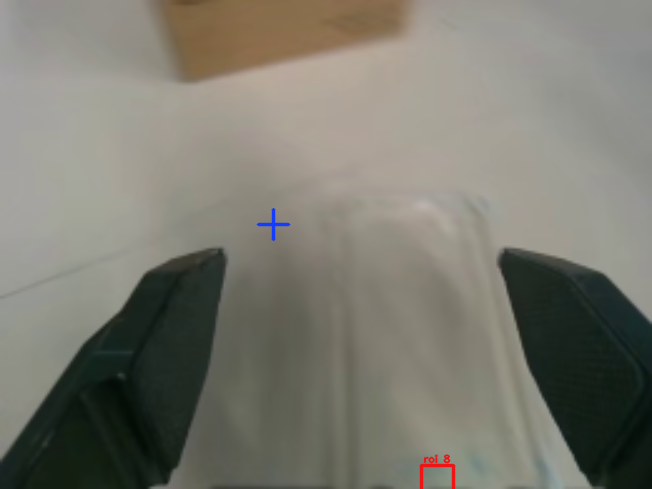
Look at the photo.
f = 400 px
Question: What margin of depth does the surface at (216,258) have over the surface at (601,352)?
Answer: 31 mm.

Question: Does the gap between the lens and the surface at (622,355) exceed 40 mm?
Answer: Yes.

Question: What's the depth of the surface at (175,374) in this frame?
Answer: 69 mm.

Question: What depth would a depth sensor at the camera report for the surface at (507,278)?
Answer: 97 mm.

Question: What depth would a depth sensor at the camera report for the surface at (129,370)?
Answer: 58 mm.

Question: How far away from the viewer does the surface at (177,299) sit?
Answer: 71 mm.

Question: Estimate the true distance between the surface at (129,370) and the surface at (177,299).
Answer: 16 mm.

